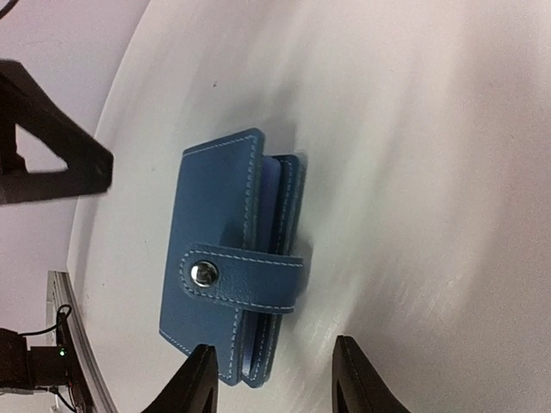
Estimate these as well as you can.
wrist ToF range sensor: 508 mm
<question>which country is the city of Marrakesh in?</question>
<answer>Morocco</answer>
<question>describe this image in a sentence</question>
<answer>A blue card holder with a snap strap stands on a white surface, with black gripper fingertips at the bottom edge and some black hardware on the left.</answer>
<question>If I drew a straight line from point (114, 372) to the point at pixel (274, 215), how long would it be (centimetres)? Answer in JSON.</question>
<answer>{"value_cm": 26.5}</answer>
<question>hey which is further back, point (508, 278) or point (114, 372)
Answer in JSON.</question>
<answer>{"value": "point (114, 372)"}</answer>
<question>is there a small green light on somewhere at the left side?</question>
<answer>Yes, there's a small green light on the black device at lower left.</answer>
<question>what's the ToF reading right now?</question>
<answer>508 mm</answer>
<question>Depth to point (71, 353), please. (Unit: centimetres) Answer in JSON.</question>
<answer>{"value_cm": 32.7}</answer>
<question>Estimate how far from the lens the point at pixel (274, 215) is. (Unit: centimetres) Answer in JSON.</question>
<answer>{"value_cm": 12.0}</answer>
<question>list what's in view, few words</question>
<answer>blue card holder, black gripper parts, white surface, cables</answer>
